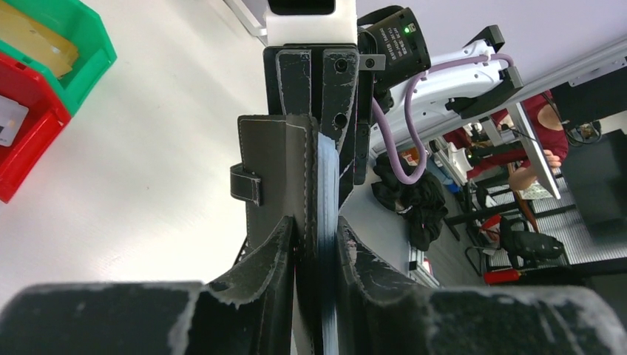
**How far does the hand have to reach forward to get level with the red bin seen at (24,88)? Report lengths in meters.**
0.207 meters

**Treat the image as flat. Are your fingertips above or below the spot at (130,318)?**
above

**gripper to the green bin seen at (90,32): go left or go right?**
left

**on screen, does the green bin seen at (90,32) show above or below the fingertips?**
above

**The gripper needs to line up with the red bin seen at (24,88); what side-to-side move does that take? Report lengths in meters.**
left 0.306 meters

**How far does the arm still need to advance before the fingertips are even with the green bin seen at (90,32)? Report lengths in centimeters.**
32.7 centimeters

